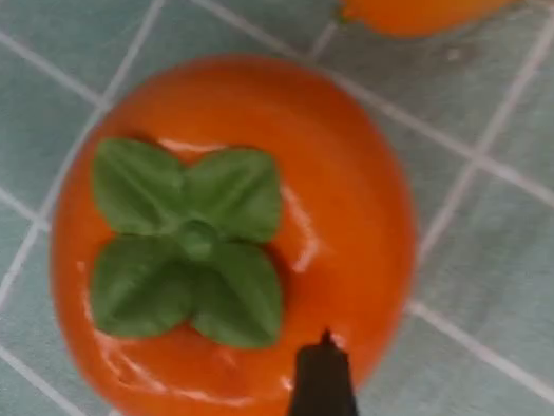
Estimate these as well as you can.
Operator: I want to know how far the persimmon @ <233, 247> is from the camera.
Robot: Depth: 19.6 cm.
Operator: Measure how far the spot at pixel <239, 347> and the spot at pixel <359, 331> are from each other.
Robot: Approximately 2.5 cm.
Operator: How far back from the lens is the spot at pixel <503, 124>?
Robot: Approximately 24.2 cm.
